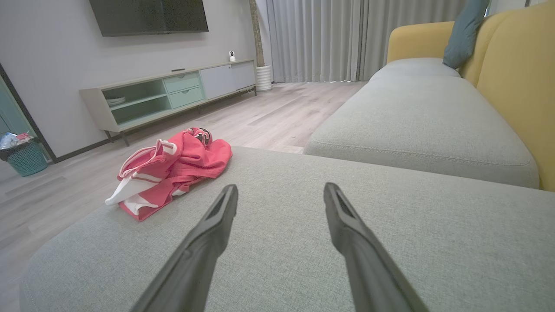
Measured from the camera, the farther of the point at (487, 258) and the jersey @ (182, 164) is the jersey @ (182, 164).
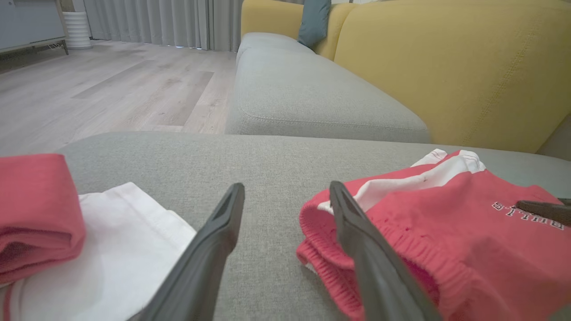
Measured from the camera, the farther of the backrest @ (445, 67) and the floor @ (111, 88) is the floor.
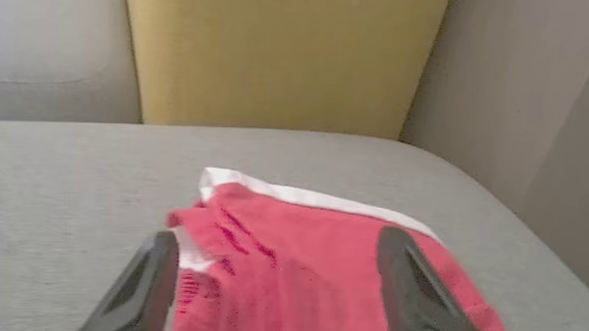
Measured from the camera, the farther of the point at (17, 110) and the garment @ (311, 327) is the point at (17, 110).
